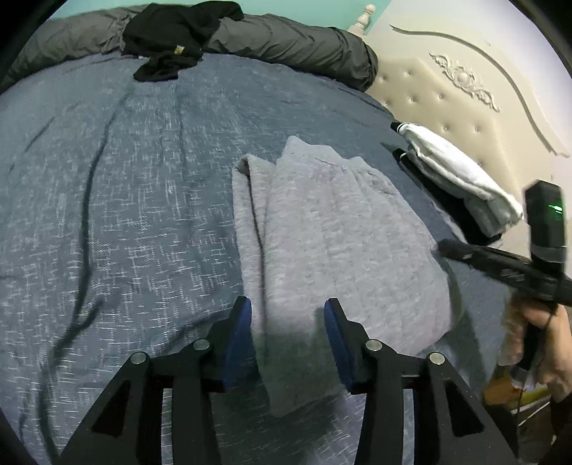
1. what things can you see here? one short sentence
a bed with a grey garment, some folded cloth and a black garment on it, a cream headboard, and a hand holding a second black gripper.
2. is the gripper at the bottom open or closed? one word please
open
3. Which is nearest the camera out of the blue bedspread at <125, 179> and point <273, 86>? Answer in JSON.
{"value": "blue bedspread at <125, 179>"}
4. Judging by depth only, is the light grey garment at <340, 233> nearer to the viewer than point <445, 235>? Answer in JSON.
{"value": true}
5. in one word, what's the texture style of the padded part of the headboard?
tufted
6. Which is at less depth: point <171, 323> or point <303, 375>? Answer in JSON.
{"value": "point <303, 375>"}
